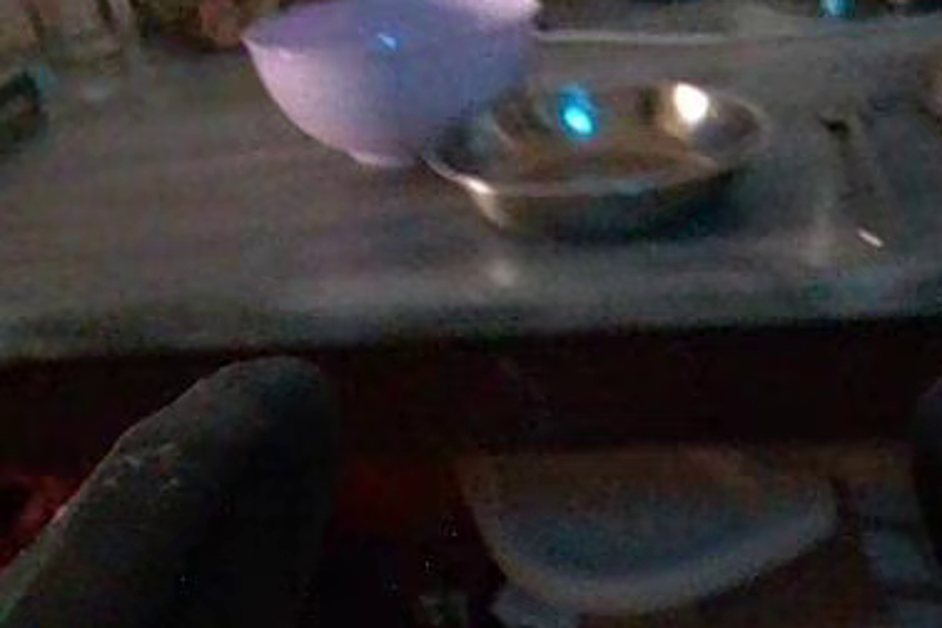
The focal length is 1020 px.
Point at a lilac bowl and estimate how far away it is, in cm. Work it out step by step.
Location: (372, 71)
Opposite edges: (269, 93), (528, 60)
Apparent size = √((528 - 269)² + (93 - 60)²) = 261 px
True size ≈ 11.1 cm
Depth = focal length × true size / apparent size = 1020 × 11.1 / 261 = 43.4 cm
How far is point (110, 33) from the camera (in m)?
0.707
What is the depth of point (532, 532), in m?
0.815
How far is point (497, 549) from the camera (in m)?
0.812
